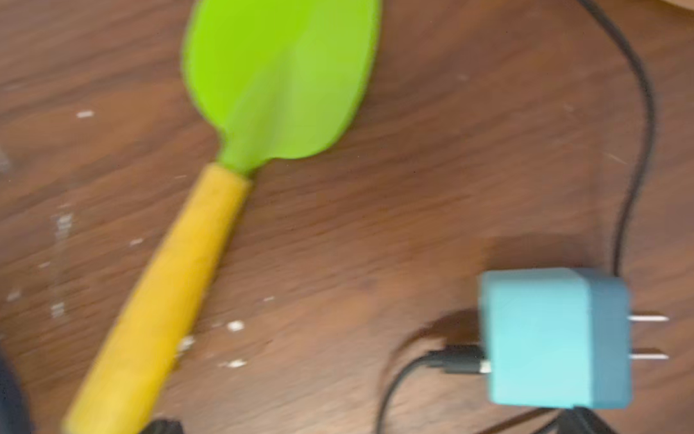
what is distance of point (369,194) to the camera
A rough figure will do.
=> 179 mm
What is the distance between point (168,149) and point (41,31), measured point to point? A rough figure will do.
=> 80 mm
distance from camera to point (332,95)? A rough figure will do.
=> 165 mm
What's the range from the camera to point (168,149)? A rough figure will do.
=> 190 mm
